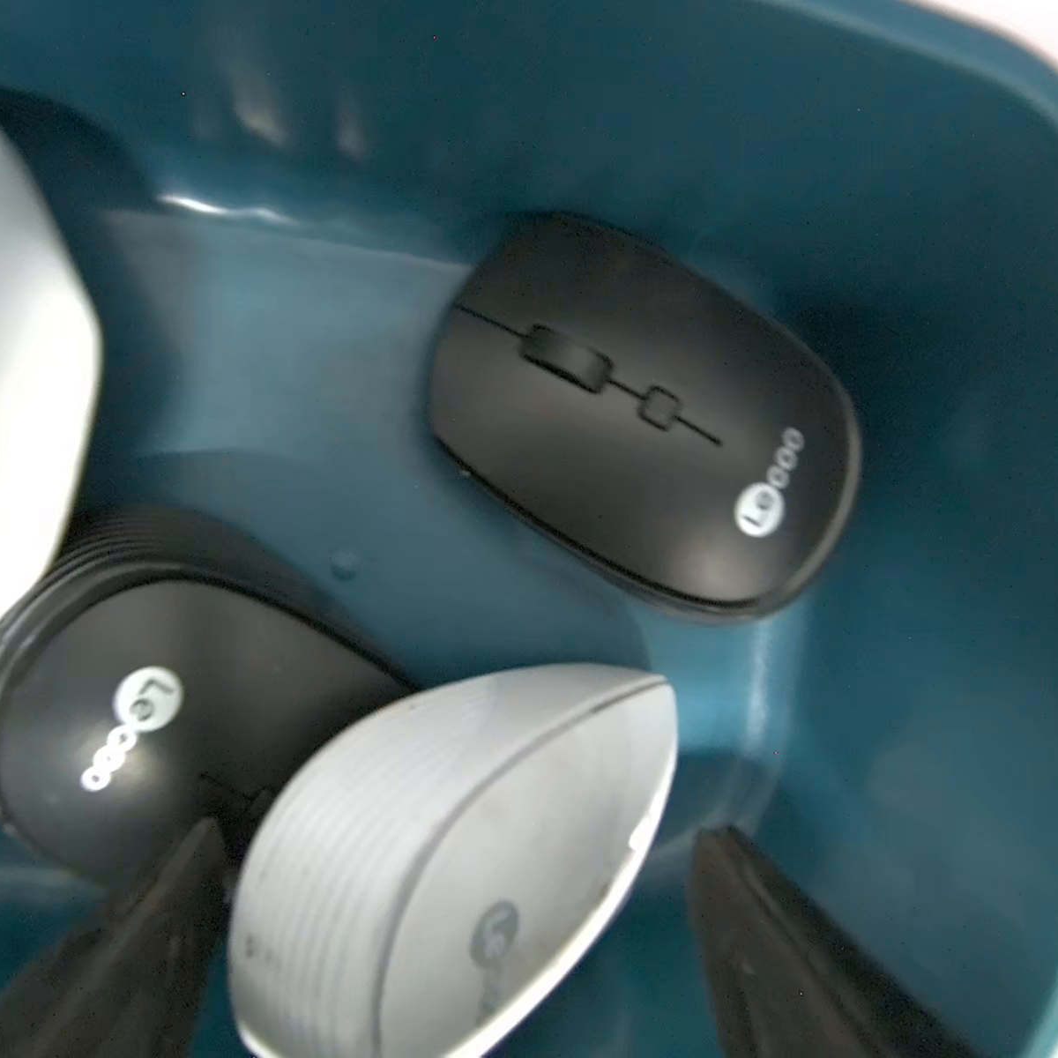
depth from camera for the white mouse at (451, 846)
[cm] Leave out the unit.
7.9
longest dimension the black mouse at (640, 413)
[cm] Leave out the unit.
8.5
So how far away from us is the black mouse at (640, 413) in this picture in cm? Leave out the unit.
10.9
